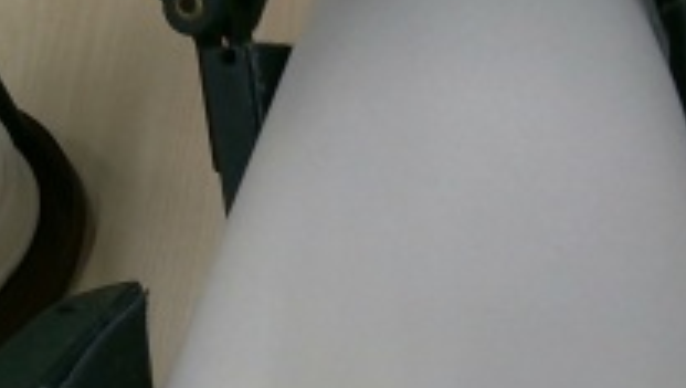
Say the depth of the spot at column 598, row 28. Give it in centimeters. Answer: Roughly 8.5 centimeters.
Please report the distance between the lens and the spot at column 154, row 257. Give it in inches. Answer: The spot at column 154, row 257 sits about 8.3 inches away.
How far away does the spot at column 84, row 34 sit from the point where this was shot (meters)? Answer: About 0.265 meters.
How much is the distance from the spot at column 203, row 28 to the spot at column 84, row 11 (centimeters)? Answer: roughly 17.1 centimeters
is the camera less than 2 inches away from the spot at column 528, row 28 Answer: no
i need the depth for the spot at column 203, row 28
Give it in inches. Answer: I'd estimate 4.8 inches.
